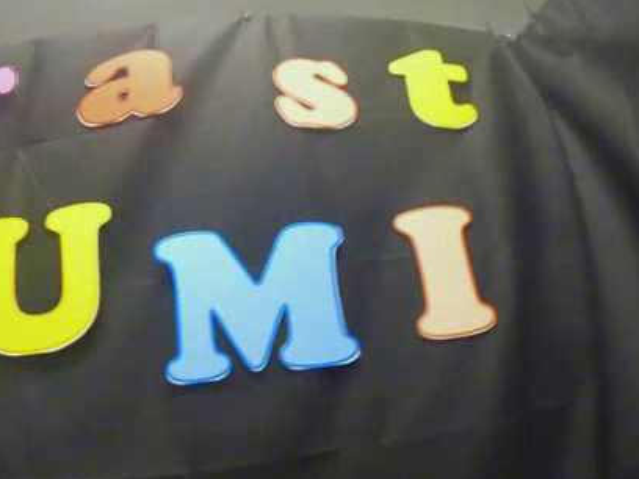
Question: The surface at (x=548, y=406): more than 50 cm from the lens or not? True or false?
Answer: true

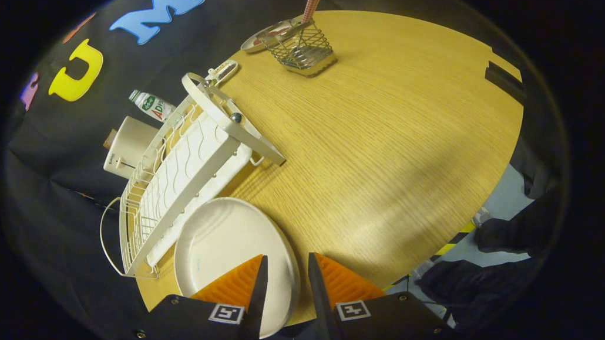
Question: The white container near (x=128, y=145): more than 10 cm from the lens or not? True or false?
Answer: true

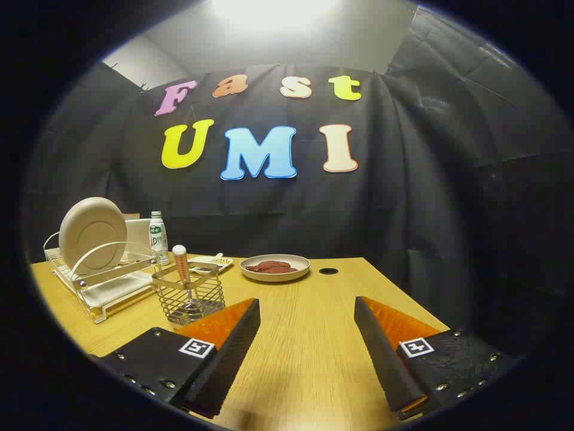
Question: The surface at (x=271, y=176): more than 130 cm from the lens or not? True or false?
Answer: false

